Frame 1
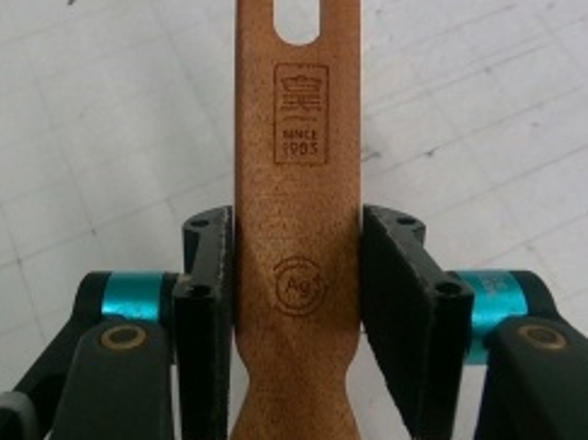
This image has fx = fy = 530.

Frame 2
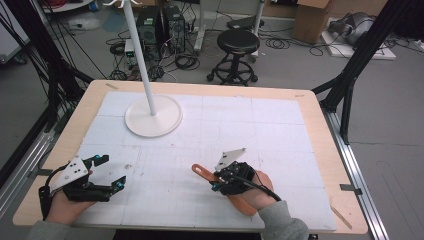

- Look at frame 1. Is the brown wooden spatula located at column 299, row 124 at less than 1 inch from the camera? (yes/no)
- No
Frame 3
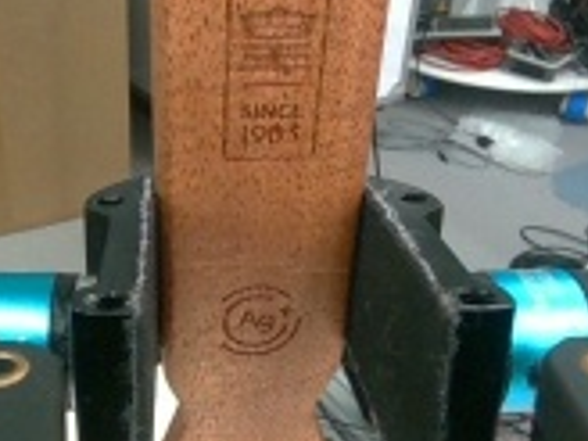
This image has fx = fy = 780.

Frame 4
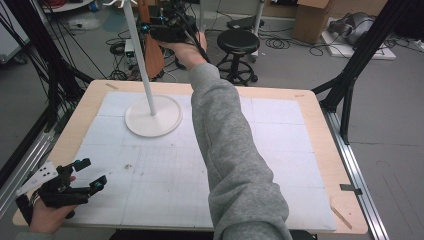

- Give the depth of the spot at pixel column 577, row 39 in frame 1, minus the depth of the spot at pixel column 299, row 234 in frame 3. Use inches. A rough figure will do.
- 4 inches
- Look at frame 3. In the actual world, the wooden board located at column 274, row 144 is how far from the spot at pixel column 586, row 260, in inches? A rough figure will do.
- 81 inches
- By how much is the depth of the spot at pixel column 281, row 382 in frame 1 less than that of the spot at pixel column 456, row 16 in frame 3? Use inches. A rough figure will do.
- 109 inches
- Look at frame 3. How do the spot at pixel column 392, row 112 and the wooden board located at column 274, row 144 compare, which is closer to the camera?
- The wooden board located at column 274, row 144
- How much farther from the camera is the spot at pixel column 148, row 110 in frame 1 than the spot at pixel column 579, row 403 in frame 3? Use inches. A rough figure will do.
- 4 inches
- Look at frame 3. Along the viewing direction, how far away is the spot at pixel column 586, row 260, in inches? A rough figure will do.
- 79 inches
